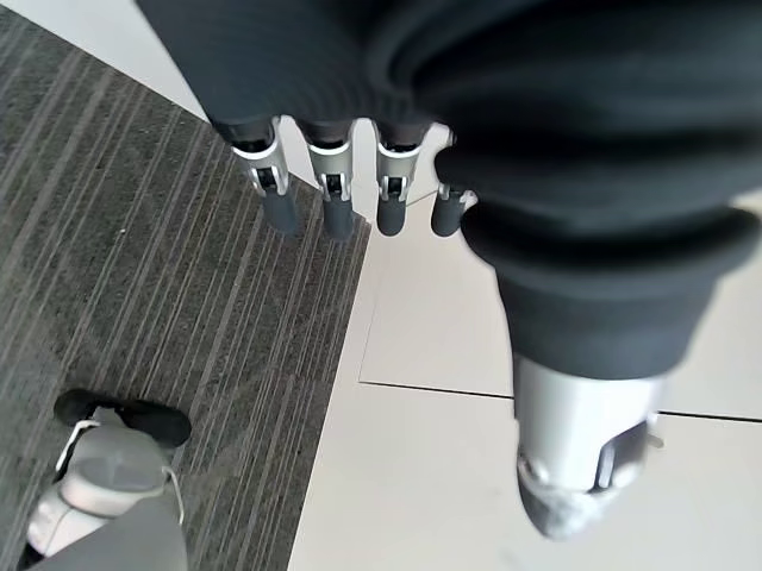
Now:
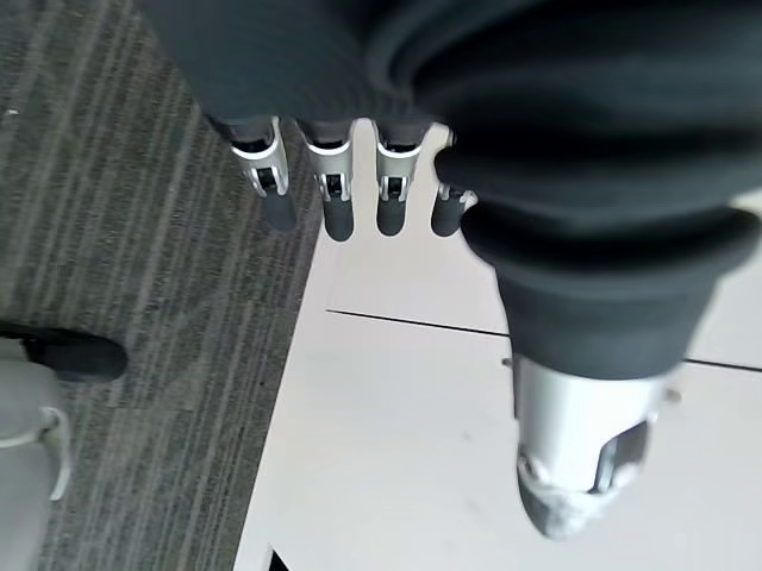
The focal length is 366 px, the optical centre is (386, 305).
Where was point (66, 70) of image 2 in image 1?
[165, 199]
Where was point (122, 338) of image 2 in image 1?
[187, 408]
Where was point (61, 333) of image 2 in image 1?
[142, 404]
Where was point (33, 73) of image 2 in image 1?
[142, 202]
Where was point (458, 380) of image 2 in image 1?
[481, 436]
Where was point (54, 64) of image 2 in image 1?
[157, 195]
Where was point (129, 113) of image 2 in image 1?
[208, 228]
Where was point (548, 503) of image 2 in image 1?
on the gripper
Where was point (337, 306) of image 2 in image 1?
[368, 377]
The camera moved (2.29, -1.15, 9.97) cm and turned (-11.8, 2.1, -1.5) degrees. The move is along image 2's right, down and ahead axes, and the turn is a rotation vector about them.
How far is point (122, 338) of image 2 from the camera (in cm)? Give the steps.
In image 1: (187, 408)
Lens distortion: small
Corrected for the turn = (187, 408) rotated by (11.8, -2.1, 1.5) degrees = (175, 326)
Shift in x = 175 - 122 = 53 px
Pixels from centre = 175 - 386 = -211 px
Depth = (focal length × move right - pixels from centre × move ahead) / shift = (366 × 2.29 - (-211) × 9.97) / 53 = (838.14 - (-2103.67)) / 53 = 2941.81 / 53 = 55.5 cm
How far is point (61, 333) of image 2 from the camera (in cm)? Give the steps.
In image 1: (142, 404)
Lens distortion: small
Corrected for the turn = (142, 404) rotated by (11.8, -2.1, 1.5) degrees = (129, 321)
Shift in x = 129 - 61 = 68 px
Pixels from centre = 129 - 386 = -257 px
Depth = (focal length × move right - pixels from centre × move ahead) / shift = (366 × 2.29 - (-257) × 9.97) / 68 = (838.14 - (-2562.29)) / 68 = 3400.43 / 68 = 50.0 cm
